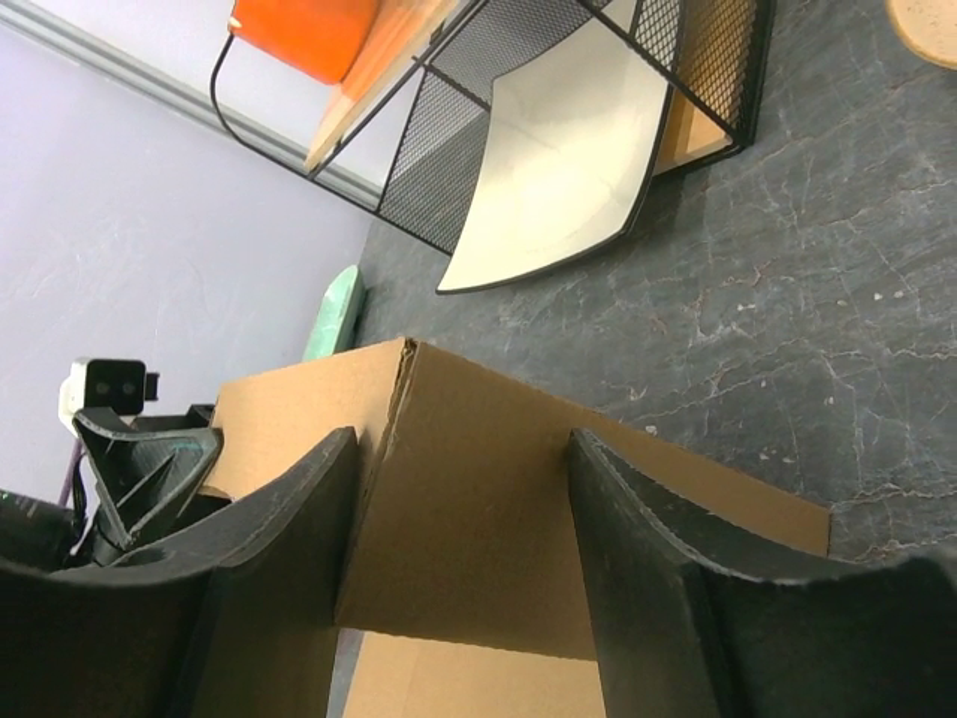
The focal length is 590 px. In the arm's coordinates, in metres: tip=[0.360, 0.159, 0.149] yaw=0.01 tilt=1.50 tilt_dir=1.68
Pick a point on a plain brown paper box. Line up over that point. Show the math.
Plain brown paper box: at (464, 560)
Spot straight below the gripper: (468, 442)
Offset right in the picture ≈ 0.001 m
Offset up in the picture ≈ -0.029 m
Picture right, in the arm's axes = (cos(yaw), sin(yaw)) = (cos(0.01), sin(0.01)) = (1.000, 0.010)
Picture up, in the arm's axes = (-sin(yaw), cos(yaw)) = (-0.010, 1.000)
Move = offset right · picture right + offset up · picture up = 0.001 · (1.000, 0.010) + (-0.029) · (-0.010, 1.000) = (0.001, -0.029) m
Target = tip + move = (0.360, 0.159) + (0.001, -0.029) = (0.361, 0.130) m
Distance to move = √(0.001² + (-0.029)²) = 0.029 m
Already lined up (within 0.02 m)? 0.029 ≥ 0.02, so no
